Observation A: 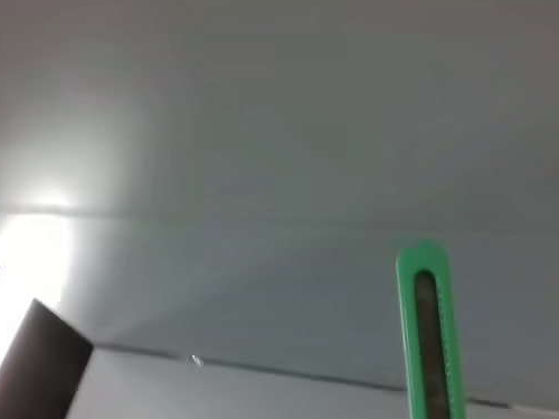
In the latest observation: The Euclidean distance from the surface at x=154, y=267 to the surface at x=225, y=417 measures 32.0 centimetres.
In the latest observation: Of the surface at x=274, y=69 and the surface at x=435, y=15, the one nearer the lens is the surface at x=435, y=15.
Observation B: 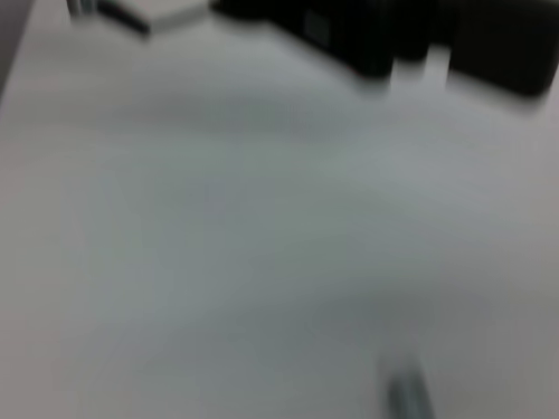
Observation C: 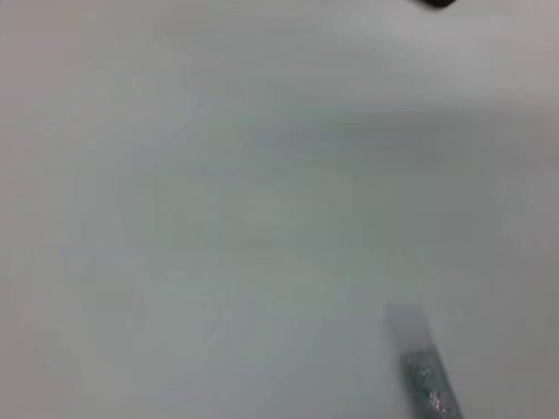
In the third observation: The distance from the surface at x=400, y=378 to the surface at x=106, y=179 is 15.4 centimetres.
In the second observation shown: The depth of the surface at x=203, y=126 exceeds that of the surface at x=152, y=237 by 6.2 centimetres.
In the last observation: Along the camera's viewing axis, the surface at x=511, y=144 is 30.6 centimetres out.
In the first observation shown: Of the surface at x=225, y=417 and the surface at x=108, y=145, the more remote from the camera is the surface at x=225, y=417.
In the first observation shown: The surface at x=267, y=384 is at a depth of 101.3 centimetres.
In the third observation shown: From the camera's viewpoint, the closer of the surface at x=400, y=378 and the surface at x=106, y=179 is the surface at x=400, y=378.
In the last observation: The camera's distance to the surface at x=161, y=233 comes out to 28.6 centimetres.
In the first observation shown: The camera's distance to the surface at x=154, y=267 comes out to 81.2 centimetres.
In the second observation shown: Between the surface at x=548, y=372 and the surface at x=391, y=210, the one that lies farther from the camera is the surface at x=391, y=210.
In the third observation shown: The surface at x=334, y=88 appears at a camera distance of 33.0 centimetres.
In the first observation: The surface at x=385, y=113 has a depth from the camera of 47.7 centimetres.
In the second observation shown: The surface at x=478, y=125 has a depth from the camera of 36.9 centimetres.
